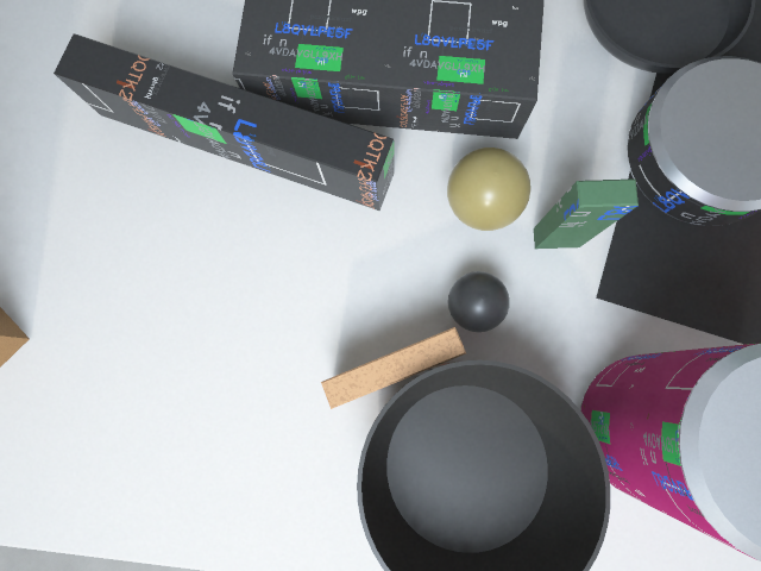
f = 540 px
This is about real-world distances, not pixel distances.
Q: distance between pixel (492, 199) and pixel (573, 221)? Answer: 40 mm
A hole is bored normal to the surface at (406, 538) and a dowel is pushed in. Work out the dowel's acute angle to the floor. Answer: 21 degrees
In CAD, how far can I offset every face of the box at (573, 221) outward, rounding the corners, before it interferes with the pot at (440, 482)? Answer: 70 mm
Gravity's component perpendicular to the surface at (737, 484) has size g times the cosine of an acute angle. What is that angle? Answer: 0 degrees
